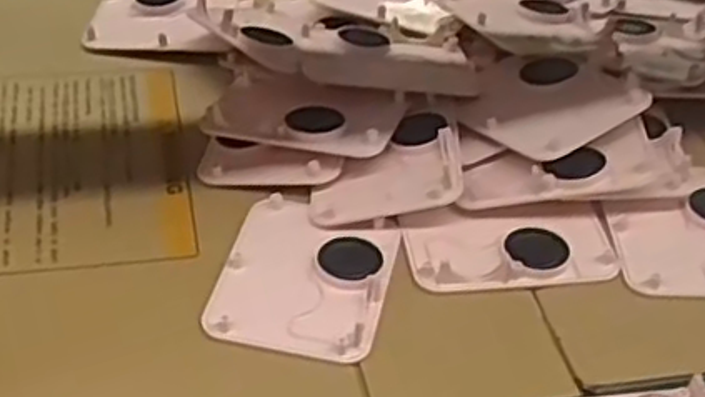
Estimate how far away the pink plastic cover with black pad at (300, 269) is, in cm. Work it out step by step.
Edges: (224, 262), (384, 307)
Real size ≈ 9.8 cm
Size in the image = √((384 - 224)² + (307 - 262)²) = 166 px
Focal length ≈ 990 px
Distance = focal length × real size / size in the image = 990 × 9.8 / 166 = 58.4 cm
